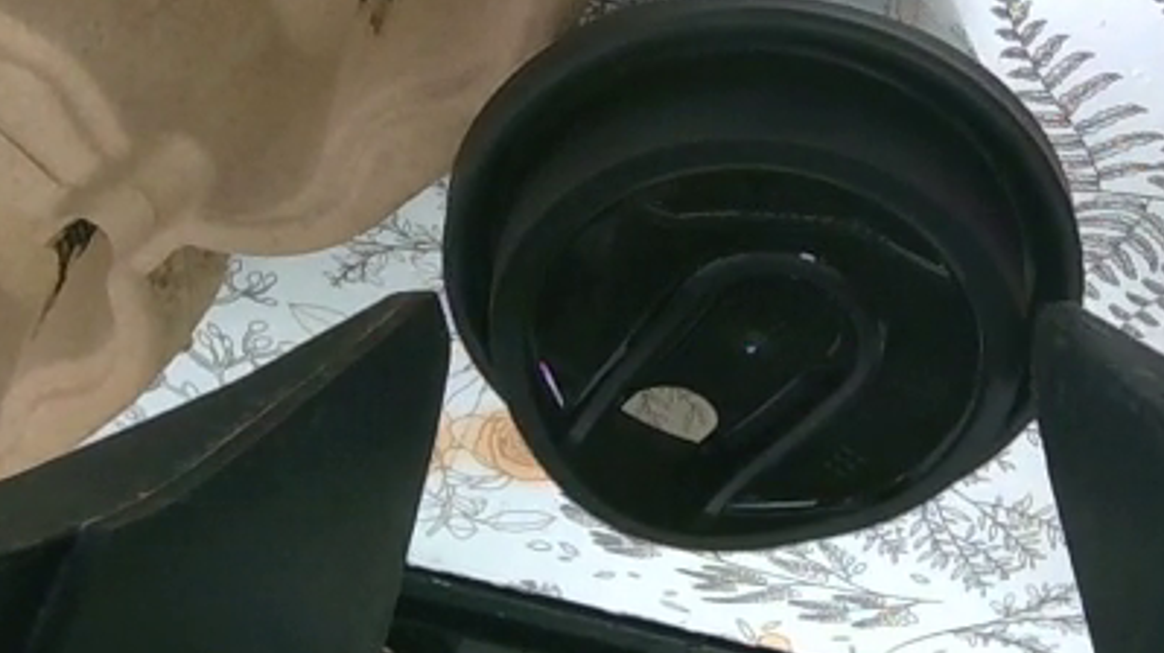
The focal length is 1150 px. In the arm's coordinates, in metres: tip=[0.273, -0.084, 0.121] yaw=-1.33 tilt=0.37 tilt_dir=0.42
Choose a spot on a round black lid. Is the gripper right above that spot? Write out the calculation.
Round black lid: at (757, 237)
Going straight down, the gripper lands at: (737, 301)
Offset right in the image ≈ 0.003 m
Offset up in the image ≈ 0.011 m
Image right, in the arm's axes = (cos(yaw), sin(yaw)) = (cos(-1.33), sin(-1.33)) = (0.238, -0.971)
Image up, in the arm's axes = (-sin(yaw), cos(yaw)) = (0.971, 0.238)
Move = offset right × image right + offset up × image up = 0.003 × (0.238, -0.971) + 0.011 × (0.971, 0.238) = (0.011, 0.000) m
New position = tip + move = (0.273, -0.084) + (0.011, 0.000) = (0.284, -0.084) m
Length of the move = √(0.011² + 0.000²) = 0.011 m
Lined up (within 0.02 m)? 0.011 < 0.02, so yes
